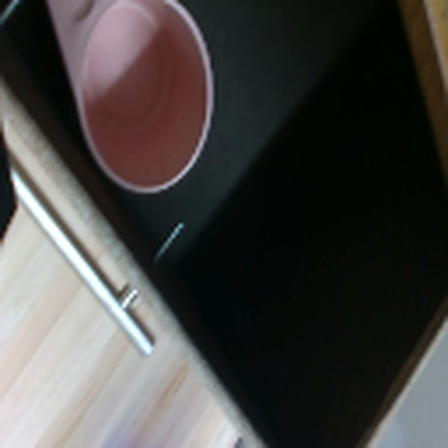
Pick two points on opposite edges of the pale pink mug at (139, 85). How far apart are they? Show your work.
Actual size ~ 8.0 cm
Edges: (79, 102), (207, 67)
Apparent size = sqrt((207 - 79)**2 + (102 - 67)**2) = 133 px
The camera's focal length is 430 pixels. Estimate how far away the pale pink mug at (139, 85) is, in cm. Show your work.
Distance = focal length * actual size / apparent size = 430 * 8.0 / 133 = 25.9 cm
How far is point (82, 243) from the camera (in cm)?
27.3
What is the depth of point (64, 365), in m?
0.293
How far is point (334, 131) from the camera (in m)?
0.367
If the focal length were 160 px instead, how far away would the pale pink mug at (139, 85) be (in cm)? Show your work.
Distance = focal length * actual size / apparent size = 160 * 8.0 / 133 = 9.6 cm
